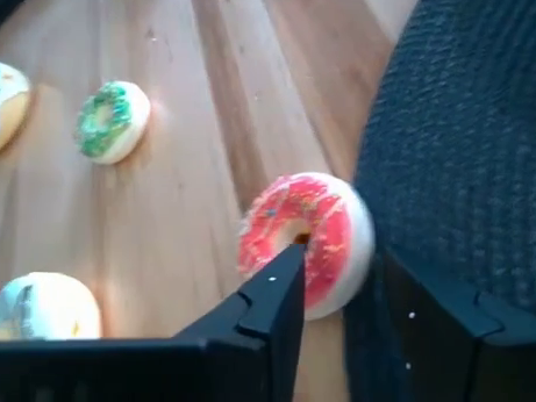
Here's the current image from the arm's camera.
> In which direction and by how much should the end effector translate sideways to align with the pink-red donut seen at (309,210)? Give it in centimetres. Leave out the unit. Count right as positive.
-1.2
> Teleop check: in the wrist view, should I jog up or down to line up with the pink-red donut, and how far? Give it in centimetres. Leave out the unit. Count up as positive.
1.0
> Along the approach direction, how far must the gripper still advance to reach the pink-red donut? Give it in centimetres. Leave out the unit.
1.1
